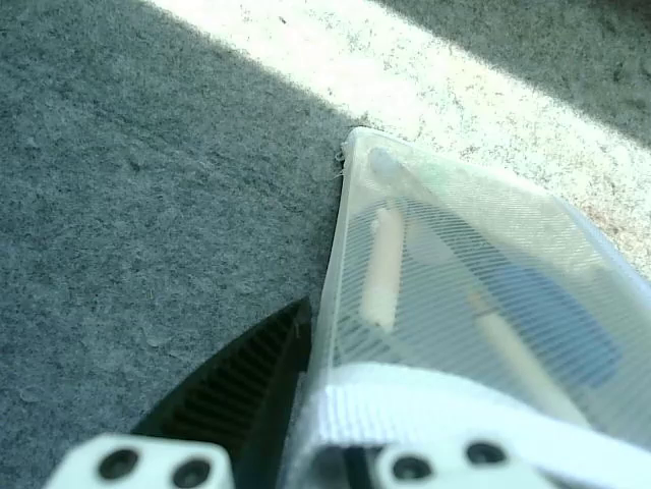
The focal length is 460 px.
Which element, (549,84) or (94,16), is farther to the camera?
(549,84)

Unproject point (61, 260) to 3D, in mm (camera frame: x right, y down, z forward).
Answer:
(-131, 9, 230)

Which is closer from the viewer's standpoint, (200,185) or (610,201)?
(200,185)

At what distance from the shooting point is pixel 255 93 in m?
0.240

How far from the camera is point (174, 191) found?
236 millimetres

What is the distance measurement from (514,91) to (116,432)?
281 mm

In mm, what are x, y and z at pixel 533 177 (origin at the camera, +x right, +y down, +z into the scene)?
(119, -36, 262)

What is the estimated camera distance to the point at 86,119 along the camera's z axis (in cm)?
22.9

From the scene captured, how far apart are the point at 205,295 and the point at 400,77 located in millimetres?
157

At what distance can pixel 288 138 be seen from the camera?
0.243 metres

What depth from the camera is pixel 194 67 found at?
23.6 cm

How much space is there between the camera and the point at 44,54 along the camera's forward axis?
226 mm

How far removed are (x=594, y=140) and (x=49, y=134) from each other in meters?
0.295

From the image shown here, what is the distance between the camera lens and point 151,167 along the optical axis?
0.234 m

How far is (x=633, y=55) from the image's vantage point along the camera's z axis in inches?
10.56

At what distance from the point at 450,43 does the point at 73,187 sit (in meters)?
0.212

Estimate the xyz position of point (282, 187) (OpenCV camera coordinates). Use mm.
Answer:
(-22, -29, 243)

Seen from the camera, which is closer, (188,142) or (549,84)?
(188,142)

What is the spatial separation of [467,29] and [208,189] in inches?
6.58

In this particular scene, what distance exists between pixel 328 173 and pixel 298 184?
0.017m

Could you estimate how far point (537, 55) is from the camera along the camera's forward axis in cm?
26.0
